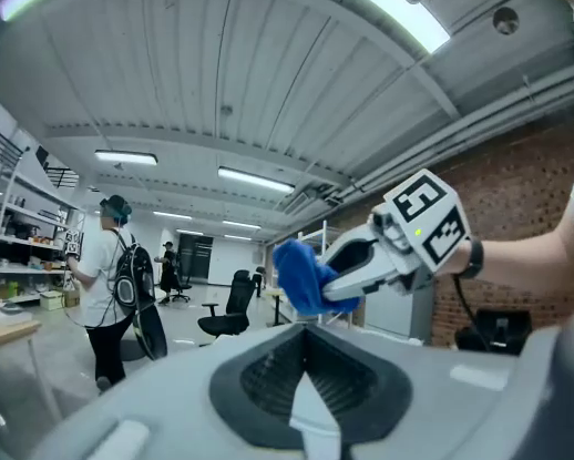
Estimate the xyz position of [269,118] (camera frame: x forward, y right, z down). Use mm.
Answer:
(1713, -207, -1270)

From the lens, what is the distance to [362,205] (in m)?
2.592

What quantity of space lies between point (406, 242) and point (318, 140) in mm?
2176

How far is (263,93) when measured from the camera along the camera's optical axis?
55.40 inches

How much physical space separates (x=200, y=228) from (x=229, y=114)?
13.207 feet

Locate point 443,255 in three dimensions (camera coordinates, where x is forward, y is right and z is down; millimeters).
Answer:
(116, 145, 22)

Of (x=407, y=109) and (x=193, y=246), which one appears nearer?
(x=407, y=109)

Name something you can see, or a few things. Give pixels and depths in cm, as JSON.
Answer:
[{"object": "cloth", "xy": [298, 276], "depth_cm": 17.8}]

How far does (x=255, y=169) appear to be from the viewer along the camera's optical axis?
277.4 centimetres

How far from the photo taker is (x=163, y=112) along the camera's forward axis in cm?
155.3

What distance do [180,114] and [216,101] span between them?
54.4 centimetres

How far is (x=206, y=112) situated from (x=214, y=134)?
1.203ft

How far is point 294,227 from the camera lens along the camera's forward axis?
4808 mm

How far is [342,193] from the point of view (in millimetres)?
2535

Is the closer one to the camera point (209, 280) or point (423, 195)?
point (423, 195)

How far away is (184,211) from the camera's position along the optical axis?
4555mm

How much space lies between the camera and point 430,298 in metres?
1.212

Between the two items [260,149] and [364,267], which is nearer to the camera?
[364,267]
